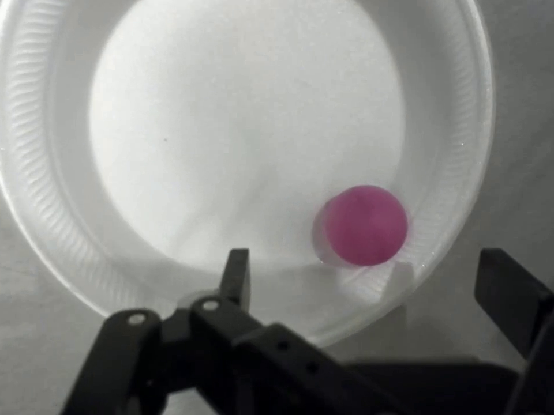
Operator: What's the straight distance from the ball at (366, 226) over to the spot at (28, 67)? (in metres) Leave out the unit.
Robot: 0.163
Operator: How far is the spot at (28, 67) from where the picture was taken? (in metres) Leave out the unit.
Robot: 0.174
Operator: How far off is the ball at (366, 226) from whoever took this picture? (in metres) Leave out the unit.
Robot: 0.207
Operator: Please report the distance between the lens and the spot at (253, 310). (in metres) Leave out the unit.
Robot: 0.225
Operator: Guess how far the spot at (459, 295) is from the lens. (in metres) Leave out the unit.
Robot: 0.261
Operator: the camera and the spot at (75, 189) less than 0.5 m apart? Answer yes or no.
Robot: yes
